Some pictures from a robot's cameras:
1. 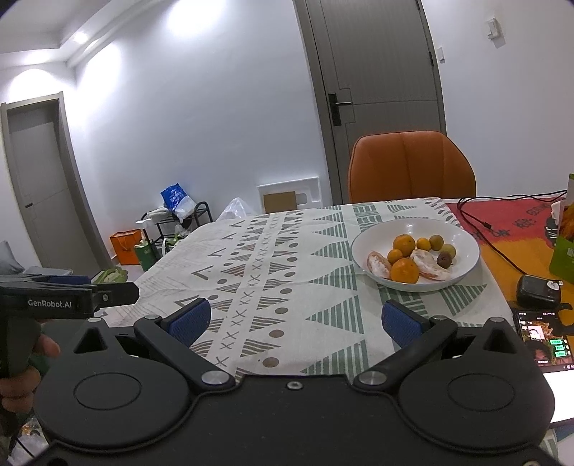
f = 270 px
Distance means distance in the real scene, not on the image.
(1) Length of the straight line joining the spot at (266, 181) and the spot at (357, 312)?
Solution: 5.7 feet
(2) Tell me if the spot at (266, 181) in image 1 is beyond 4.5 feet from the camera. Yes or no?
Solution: yes
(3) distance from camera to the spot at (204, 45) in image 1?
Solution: 5.1 feet
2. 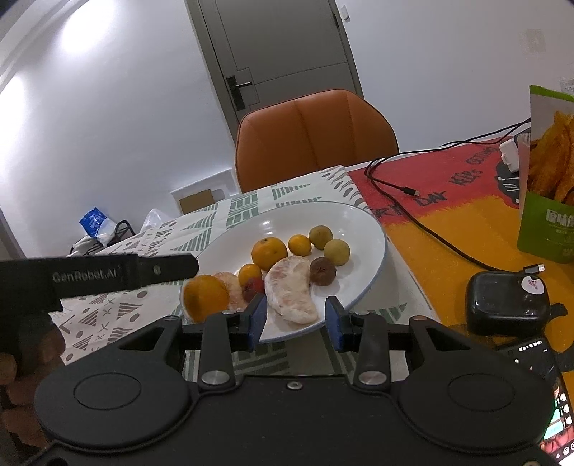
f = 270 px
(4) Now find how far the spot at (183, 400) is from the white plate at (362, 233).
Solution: 0.8 feet
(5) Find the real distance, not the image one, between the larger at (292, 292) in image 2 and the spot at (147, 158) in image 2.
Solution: 5.9 feet
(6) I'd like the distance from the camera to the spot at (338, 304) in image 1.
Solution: 1.2 feet
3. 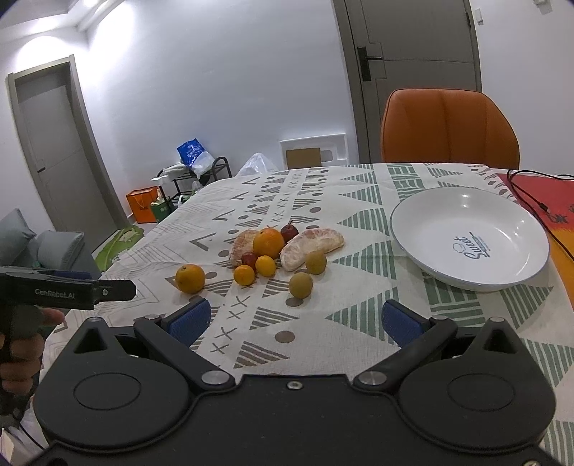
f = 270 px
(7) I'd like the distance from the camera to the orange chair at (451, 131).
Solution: 2.3 feet
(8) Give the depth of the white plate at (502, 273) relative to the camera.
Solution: 0.7 feet
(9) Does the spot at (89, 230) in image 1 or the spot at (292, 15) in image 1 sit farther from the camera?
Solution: the spot at (89, 230) in image 1
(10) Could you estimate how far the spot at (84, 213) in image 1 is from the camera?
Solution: 7.0 feet
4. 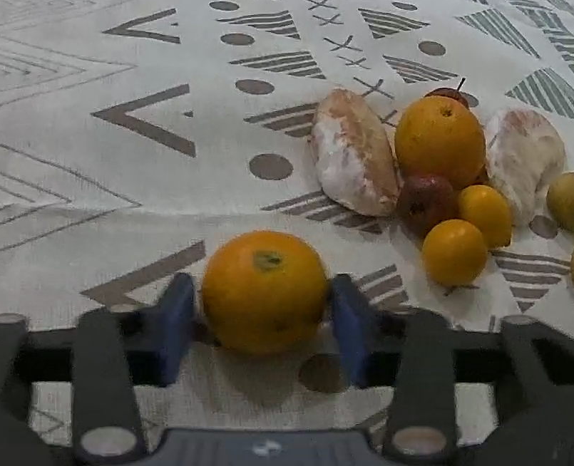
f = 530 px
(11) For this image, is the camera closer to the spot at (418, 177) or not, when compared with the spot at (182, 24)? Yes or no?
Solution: yes
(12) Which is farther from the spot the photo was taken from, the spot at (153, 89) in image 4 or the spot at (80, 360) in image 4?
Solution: the spot at (153, 89) in image 4
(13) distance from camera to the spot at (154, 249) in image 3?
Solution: 1.4 feet
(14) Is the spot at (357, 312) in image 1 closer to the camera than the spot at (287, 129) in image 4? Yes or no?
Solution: no
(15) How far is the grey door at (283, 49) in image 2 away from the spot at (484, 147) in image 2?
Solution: 4.6 feet
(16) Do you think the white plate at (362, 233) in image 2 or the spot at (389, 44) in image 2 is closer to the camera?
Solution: the white plate at (362, 233) in image 2
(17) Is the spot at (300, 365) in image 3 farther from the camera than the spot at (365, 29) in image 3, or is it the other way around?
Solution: the spot at (365, 29) in image 3
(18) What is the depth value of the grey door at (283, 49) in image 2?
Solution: 4.4 feet
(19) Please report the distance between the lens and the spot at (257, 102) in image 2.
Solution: 4.9 feet
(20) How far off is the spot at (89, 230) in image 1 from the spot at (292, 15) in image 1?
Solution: 8.9 feet
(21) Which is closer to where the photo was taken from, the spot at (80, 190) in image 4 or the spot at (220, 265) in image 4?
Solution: the spot at (220, 265) in image 4
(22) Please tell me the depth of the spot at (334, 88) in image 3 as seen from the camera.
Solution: 5.0 feet
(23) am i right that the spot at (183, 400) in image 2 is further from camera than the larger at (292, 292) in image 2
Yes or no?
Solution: no
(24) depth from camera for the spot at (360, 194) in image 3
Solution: 1.5 feet
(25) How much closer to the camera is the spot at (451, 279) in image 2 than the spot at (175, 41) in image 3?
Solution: 4.2 feet
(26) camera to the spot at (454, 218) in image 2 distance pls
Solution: 0.9 feet
